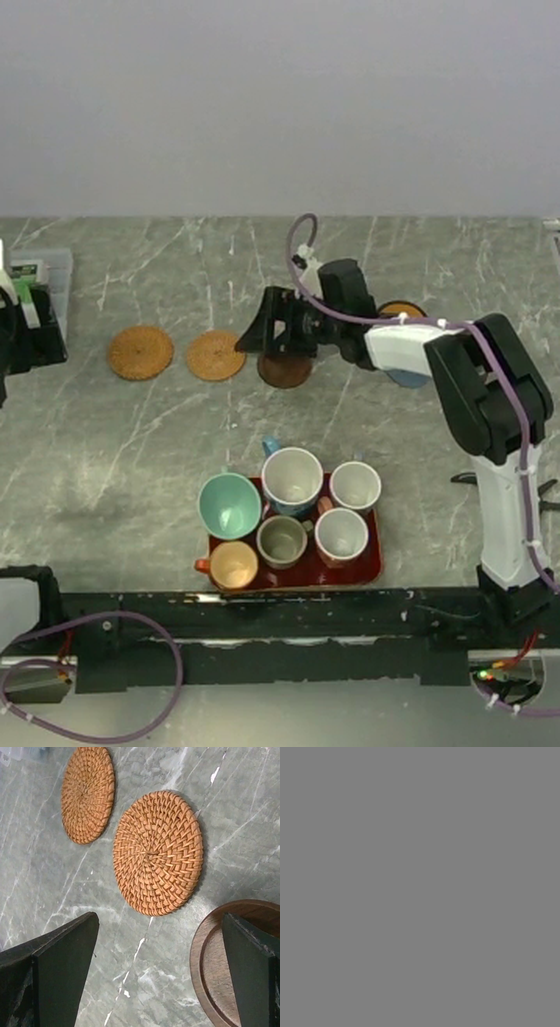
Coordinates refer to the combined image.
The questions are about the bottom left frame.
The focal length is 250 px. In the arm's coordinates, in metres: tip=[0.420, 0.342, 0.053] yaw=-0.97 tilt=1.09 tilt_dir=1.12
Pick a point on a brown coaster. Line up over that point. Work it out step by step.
Brown coaster: at (210, 968)
Going straight down, the gripper lands at: (199, 913)
Error right in the picture ≈ 0.011 m
Error up in the picture ≈ -0.035 m
Picture right, in the arm's axes = (cos(yaw), sin(yaw)) = (cos(-0.97), sin(-0.97)) = (0.565, -0.825)
Picture up, in the arm's axes = (-sin(yaw), cos(yaw)) = (0.825, 0.565)
Move = error right × picture right + error up × picture up = 0.011 × (0.565, -0.825) + (-0.035) × (0.825, 0.565) = (-0.023, -0.029) m
Target = tip + move = (0.420, 0.342) + (-0.023, -0.029) = (0.397, 0.313) m
Distance to move = √((-0.023)² + (-0.029)²) = 0.037 m
Already lined up (within 0.02 m)? 0.037 ≥ 0.02, so no
